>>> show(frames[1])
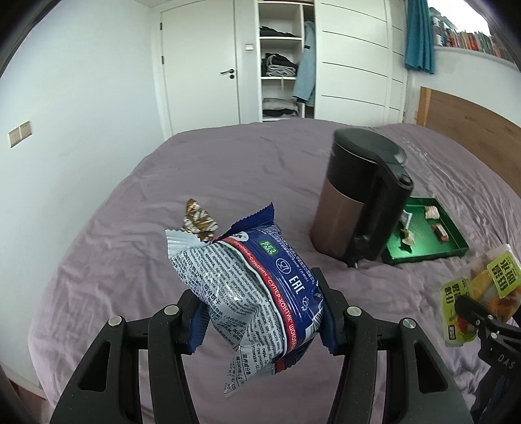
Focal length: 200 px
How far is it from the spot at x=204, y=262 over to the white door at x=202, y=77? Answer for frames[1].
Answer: 2.22 meters
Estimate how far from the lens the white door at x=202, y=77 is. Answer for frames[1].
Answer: 1.64 meters
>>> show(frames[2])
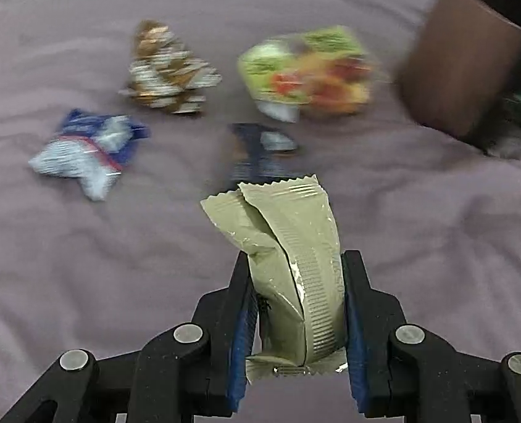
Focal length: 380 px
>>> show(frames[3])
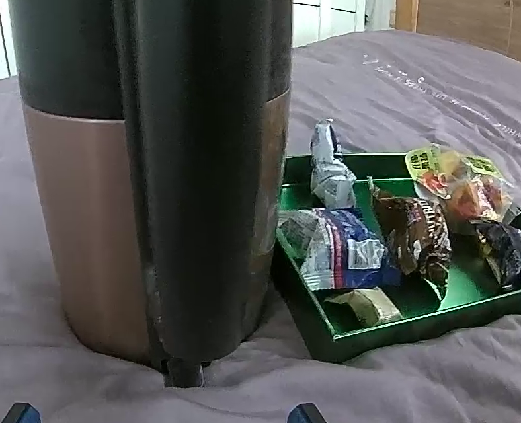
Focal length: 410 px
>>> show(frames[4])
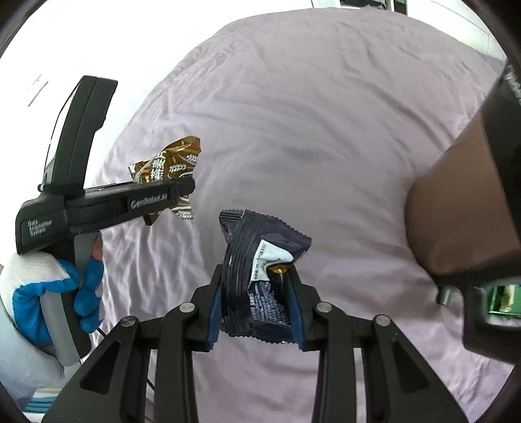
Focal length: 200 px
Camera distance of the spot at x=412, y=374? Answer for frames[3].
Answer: 0.20 meters
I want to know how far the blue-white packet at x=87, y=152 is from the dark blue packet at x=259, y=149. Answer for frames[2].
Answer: 0.14 meters
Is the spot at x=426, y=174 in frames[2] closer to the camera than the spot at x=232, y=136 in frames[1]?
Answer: Yes
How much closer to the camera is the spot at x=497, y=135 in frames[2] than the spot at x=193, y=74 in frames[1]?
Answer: 1.29 meters
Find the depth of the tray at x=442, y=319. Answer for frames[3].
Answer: 0.23 meters
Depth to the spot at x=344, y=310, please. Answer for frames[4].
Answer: 0.15 meters
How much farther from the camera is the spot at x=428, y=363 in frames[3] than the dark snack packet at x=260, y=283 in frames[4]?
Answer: 0.11 meters
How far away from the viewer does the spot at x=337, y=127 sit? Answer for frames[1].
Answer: 1.05 meters
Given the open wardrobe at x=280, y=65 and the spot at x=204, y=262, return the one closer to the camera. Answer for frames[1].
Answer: The spot at x=204, y=262
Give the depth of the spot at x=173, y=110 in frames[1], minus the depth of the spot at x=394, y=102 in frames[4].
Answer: 1.66 meters
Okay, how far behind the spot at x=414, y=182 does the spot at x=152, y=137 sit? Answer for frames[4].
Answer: 0.16 meters
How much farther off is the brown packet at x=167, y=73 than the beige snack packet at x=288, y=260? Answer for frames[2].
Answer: 0.22 meters
